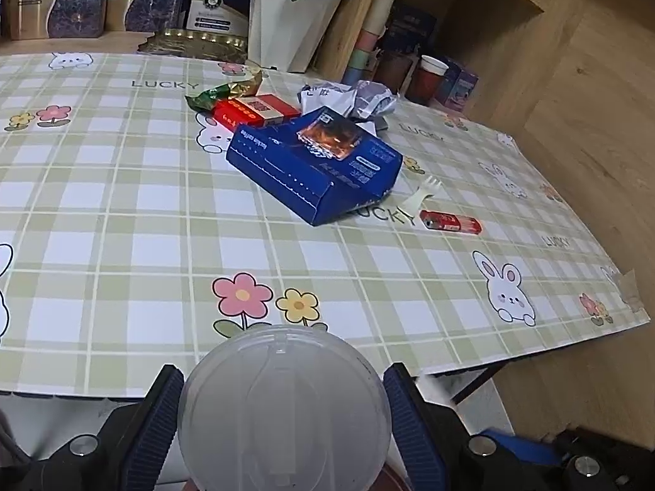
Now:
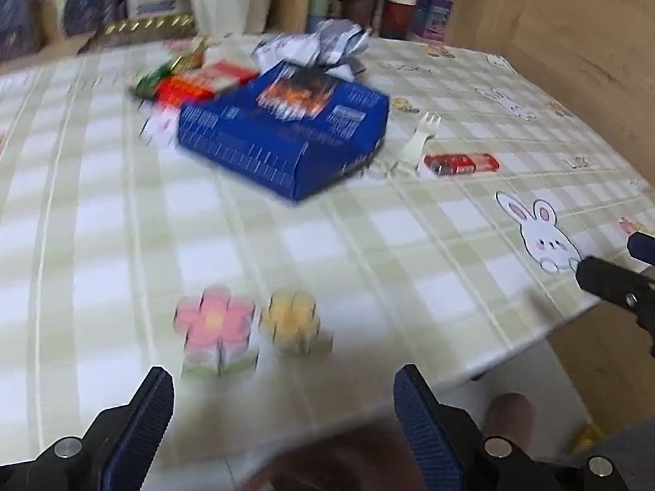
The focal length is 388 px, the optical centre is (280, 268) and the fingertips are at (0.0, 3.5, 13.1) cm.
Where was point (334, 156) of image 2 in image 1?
[351, 195]
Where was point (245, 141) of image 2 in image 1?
[284, 169]
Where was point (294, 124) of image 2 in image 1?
[324, 162]
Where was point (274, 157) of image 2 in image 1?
[305, 187]
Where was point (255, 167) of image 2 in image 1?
[287, 191]
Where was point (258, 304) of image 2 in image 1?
[275, 293]
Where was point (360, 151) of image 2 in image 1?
[371, 195]
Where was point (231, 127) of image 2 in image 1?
[274, 155]
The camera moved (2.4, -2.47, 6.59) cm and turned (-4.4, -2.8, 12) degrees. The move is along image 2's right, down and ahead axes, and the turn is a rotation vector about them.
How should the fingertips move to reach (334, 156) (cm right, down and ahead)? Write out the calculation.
In image 1: (351, 195)
Lens distortion: small
With the camera's turn undone = (351, 195) rotated by (4.4, 2.8, -12) degrees = (352, 147)
Parallax in x = 352 − 334 = 18 px
Pixels from centre = 352 − 280 = 72 px
Depth = (focal length × move right − pixels from centre × move ahead) ÷ parallax = (388 × 2.4 − 72 × 6.59) ÷ 18 = (931.2 − 474.48) ÷ 18 = 456.72 ÷ 18 = 25.4 cm
Right of the camera ≈ 3.6 cm
Down from the camera ≈ -7.6 cm
From the fingertips = (right, down, depth) − fingertips = (3.6, -7.6, 25.4) − (0.0, 3.5, 13.1) = (3.6, -11.1, 12.3) cm
Between the fingers? no
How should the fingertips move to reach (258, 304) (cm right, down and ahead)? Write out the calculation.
In image 1: (275, 293)
Lens distortion: small
With the camera's turn undone = (275, 293) rotated by (4.4, 2.8, -12) degrees = (296, 262)
Parallax in y = 262 − 304 = -42 px
Pixels from centre = 262 − 268 = -6 px
Depth = (focal length × move down − pixels from centre × move ahead) ÷ parallax = (388 × (-2.47) − (-6) × 6.59) ÷ (-42) = (-958.36 − (-39.54)) ÷ (-42) = -918.82 ÷ (-42) = 21.9 cm
Right of the camera = (x − centre x) × depth ÷ focal length = (258 − 280) × 21.9 ÷ 388 = -1.2 cm
Down from the camera = (y − centre y) × depth ÷ focal length = (304 − 268) × 21.9 ÷ 388 = 2.0 cm
From the fingertips = (right, down, depth) − fingertips = (-1.2, 2.0, 21.9) − (0.0, 3.5, 13.1) = (-1.2, -1.5, 8.8) cm
Between the fingers? no
